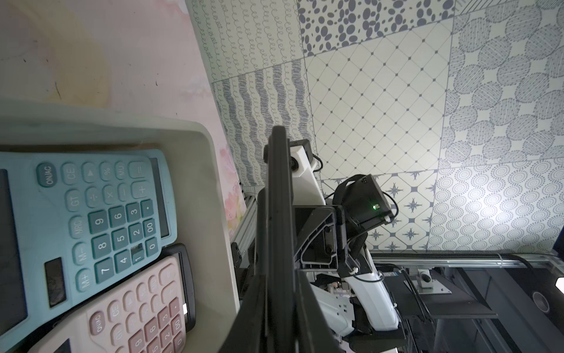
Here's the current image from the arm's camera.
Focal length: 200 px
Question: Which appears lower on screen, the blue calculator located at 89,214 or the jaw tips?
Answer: the jaw tips

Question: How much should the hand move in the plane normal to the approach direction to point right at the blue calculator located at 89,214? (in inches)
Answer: 6.7 inches to the left; 1.0 inches down

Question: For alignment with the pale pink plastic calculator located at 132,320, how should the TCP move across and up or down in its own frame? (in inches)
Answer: 5.9 inches to the left; 5.1 inches down

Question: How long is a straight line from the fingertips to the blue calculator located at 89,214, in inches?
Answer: 7.5 inches

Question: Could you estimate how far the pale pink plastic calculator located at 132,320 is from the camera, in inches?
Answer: 8.0 inches

